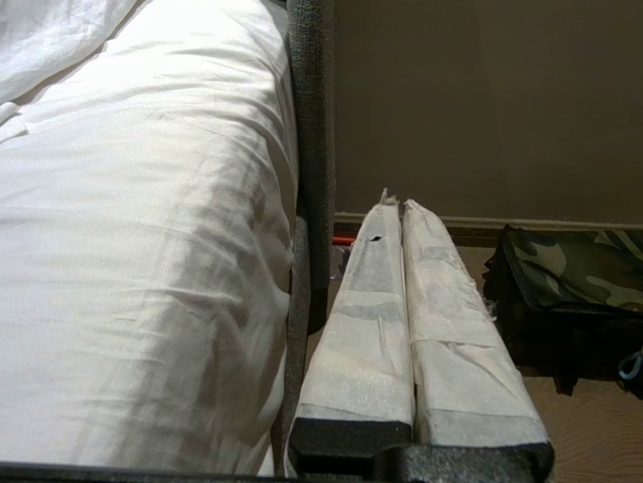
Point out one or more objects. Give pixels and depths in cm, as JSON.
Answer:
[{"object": "camouflage bag", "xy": [599, 301], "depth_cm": 73.4}]

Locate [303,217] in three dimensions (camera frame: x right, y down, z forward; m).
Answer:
(-0.025, -0.035, 0.693)

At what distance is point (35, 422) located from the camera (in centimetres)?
19.7

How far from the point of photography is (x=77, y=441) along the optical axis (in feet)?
0.638

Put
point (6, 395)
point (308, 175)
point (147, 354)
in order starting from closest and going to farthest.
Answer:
point (6, 395) → point (147, 354) → point (308, 175)

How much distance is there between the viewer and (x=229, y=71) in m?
0.449

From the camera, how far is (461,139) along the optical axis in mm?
904

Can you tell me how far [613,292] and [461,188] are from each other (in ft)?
1.169

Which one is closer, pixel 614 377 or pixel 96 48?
pixel 96 48

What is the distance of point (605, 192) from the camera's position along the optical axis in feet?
3.124

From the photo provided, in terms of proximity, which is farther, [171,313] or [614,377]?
[614,377]

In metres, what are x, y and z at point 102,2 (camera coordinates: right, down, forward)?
(-0.206, -0.226, 0.462)

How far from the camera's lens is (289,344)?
1.797 ft

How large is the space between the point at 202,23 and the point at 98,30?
0.328ft

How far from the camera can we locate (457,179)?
3.171 ft

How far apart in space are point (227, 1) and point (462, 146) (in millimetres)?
533

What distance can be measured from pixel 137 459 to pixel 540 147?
0.900 m

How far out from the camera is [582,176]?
93.1cm
